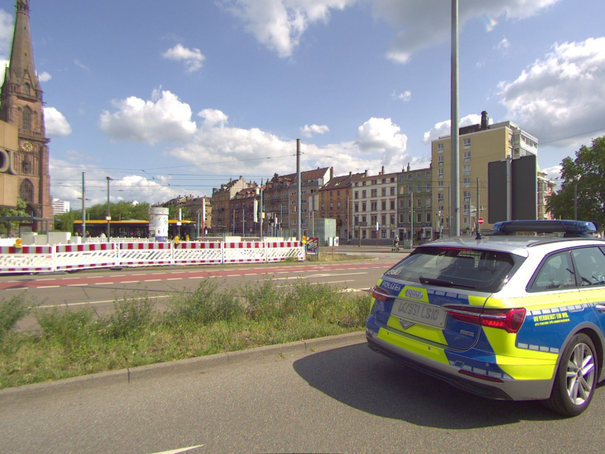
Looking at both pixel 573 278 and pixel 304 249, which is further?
pixel 304 249

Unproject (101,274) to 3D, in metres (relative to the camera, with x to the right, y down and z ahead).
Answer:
(-6.68, 1.53, 12.40)

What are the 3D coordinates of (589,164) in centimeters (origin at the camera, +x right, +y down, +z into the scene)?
(5481, -1142, 7101)

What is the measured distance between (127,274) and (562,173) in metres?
84.6

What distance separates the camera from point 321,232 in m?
57.4

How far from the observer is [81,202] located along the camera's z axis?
3489 cm

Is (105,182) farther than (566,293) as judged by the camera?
Yes

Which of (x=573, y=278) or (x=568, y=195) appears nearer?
(x=573, y=278)

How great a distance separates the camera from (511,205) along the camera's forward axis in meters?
9.38

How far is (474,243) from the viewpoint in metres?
3.53

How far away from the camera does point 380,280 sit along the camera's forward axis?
3.69 meters

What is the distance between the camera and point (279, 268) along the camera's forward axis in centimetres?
1493

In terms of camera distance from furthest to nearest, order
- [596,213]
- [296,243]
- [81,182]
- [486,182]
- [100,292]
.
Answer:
[596,213] > [81,182] > [296,243] > [486,182] > [100,292]

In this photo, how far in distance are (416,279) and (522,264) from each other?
854mm

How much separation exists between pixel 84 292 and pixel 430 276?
8.82m

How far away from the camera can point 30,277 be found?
1173cm

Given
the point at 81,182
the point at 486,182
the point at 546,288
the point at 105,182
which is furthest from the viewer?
the point at 81,182

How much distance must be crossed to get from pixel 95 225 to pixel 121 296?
3462 cm

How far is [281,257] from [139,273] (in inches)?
297

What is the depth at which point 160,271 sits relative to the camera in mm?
13691

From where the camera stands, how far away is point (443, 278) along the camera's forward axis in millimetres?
3538

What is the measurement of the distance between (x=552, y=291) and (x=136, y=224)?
3975cm

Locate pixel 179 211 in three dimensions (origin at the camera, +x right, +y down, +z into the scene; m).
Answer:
(-11.76, -1.39, 35.66)
